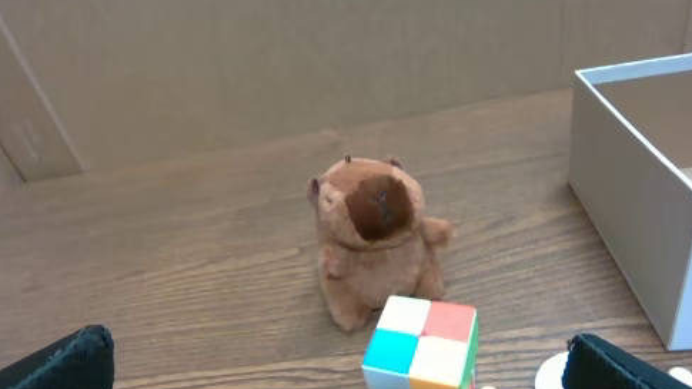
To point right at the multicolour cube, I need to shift 4.0 cm right and 10.3 cm down.
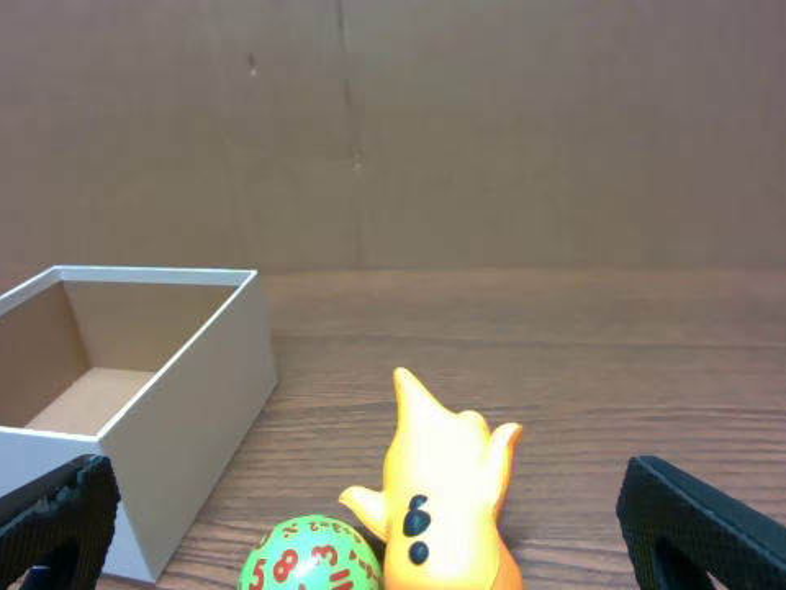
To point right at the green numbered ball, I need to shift 2.1 cm left and 11.9 cm down.
